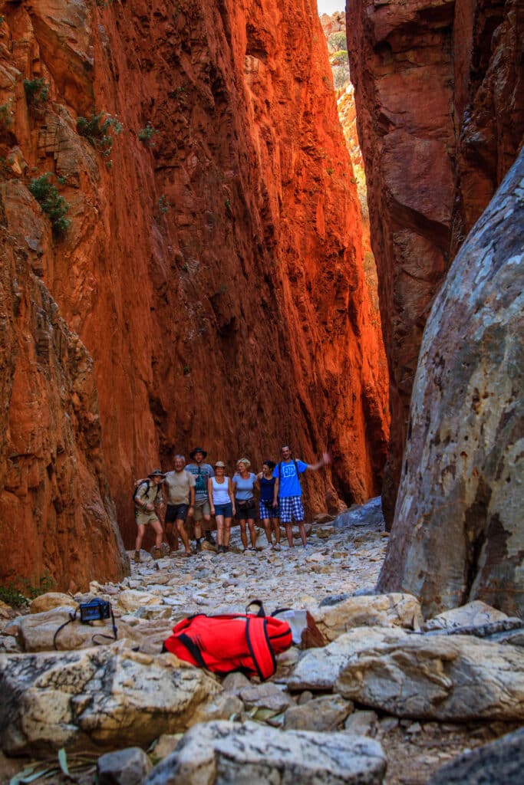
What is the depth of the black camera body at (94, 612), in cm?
453.9
